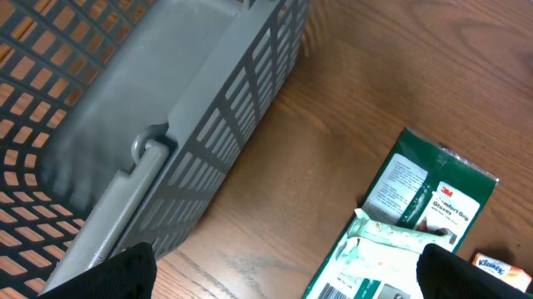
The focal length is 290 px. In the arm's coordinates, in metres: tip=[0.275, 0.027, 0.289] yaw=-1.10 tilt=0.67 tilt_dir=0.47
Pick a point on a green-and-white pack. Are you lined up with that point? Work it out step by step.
Green-and-white pack: at (431, 189)
Where the gripper would land if lowered vertically: (282, 231)
Gap right in the picture ≈ 0.198 m
Gap up in the picture ≈ 0.058 m
Picture right, in the arm's axes = (cos(yaw), sin(yaw)) = (cos(-1.10), sin(-1.10)) = (0.454, -0.891)
Picture up, in the arm's axes = (-sin(yaw), cos(yaw)) = (0.891, 0.454)
Move = gap right × picture right + gap up × picture up = 0.198 × (0.454, -0.891) + 0.058 × (0.891, 0.454) = (0.142, -0.150) m
Goal = tip + move = (0.275, 0.027) + (0.142, -0.150) = (0.417, -0.123) m
Distance to move = √(0.142² + (-0.150)²) = 0.207 m
Lined up (within 0.02 m)? 0.207 ≥ 0.02, so no
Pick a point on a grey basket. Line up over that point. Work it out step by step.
Grey basket: at (132, 111)
Where the gripper would land if lowered vertically: (282, 231)
Gap right in the picture ≈ -0.216 m
Gap up in the picture ≈ 0.163 m
Picture right, in the arm's axes = (cos(yaw), sin(yaw)) = (cos(-1.10), sin(-1.10)) = (0.454, -0.891)
Picture up, in the arm's axes = (-sin(yaw), cos(yaw)) = (0.891, 0.454)
Move = gap right × picture right + gap up × picture up = -0.216 × (0.454, -0.891) + 0.163 × (0.891, 0.454) = (0.047, 0.266) m
Goal = tip + move = (0.275, 0.027) + (0.047, 0.266) = (0.322, 0.293) m
Distance to move = √(0.047² + 0.266²) = 0.270 m
Lined up already (within 0.02 m)? 0.270 ≥ 0.02, so no
